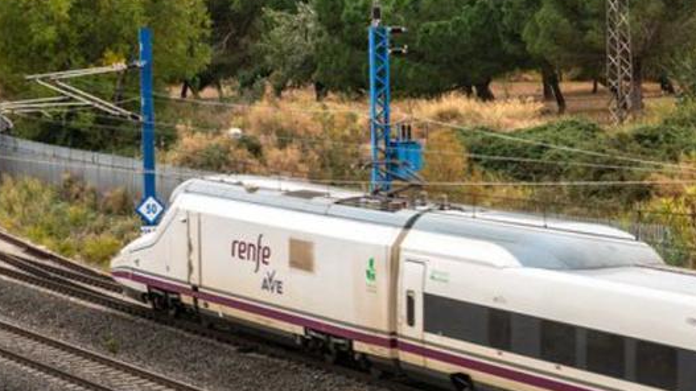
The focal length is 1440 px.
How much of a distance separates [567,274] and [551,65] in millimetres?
37921

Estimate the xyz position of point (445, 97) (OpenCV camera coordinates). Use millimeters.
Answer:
(3967, -3990, 58176)

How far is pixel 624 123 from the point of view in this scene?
45.2 m

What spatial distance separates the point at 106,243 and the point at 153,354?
12392 millimetres

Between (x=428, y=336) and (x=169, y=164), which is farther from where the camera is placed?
(x=169, y=164)

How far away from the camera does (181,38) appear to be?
192 feet

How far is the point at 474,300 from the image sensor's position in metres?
21.2

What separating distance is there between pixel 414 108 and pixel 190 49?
1228 centimetres

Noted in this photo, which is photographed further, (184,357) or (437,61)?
(437,61)

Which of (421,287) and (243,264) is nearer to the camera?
(421,287)

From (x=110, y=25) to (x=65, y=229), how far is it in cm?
1517

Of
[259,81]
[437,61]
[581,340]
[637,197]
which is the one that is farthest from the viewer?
[259,81]

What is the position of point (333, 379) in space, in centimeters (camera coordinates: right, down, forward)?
(-24, 315, 2463)

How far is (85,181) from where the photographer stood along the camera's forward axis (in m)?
48.2

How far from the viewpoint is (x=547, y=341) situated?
19896 mm

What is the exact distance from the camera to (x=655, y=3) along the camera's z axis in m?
53.1

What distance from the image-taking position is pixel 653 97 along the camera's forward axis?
63.3 metres

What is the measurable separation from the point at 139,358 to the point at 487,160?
1923cm

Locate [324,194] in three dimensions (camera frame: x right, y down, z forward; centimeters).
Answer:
(-43, -1, 2670)

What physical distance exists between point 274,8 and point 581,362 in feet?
192

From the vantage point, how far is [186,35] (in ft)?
193

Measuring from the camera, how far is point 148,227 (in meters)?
35.3

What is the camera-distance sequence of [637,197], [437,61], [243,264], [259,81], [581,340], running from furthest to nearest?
[259,81] > [437,61] > [637,197] > [243,264] > [581,340]
